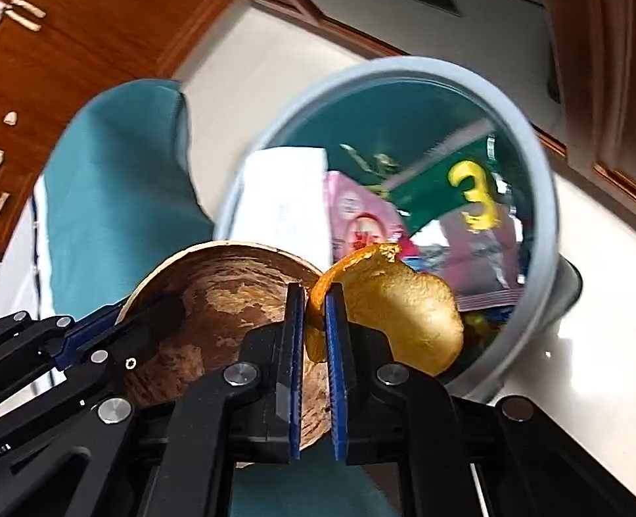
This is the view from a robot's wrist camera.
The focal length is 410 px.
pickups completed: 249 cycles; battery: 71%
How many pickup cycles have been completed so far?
249 cycles
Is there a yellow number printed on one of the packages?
Yes, a yellow 3.
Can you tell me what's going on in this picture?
A black gripper holds a piece of orange peel over a bin of rubbish, with a round brown container beside it.
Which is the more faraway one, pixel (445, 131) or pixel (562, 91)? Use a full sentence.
Of pixel (445, 131) and pixel (562, 91), the one farther from the camera is pixel (562, 91).
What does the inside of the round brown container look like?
It is brown with uneven, lighter tan streaks and patches.
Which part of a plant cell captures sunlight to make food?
The chloroplast
